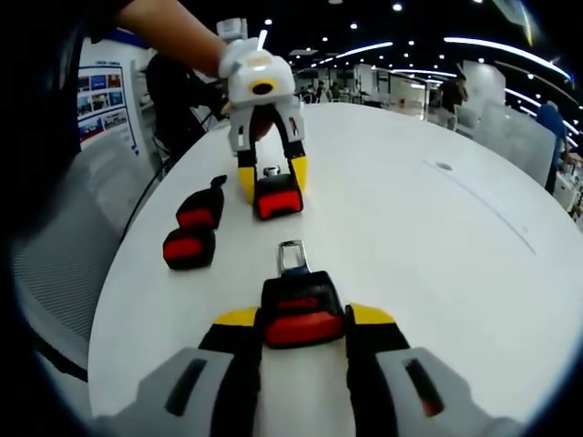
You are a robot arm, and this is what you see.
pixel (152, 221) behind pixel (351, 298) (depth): 4.3 inches.
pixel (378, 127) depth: 21.8 inches.
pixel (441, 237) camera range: 6.5 inches.
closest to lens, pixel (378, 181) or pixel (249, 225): Pixel (249, 225).
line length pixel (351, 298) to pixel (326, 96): 226.9 inches.
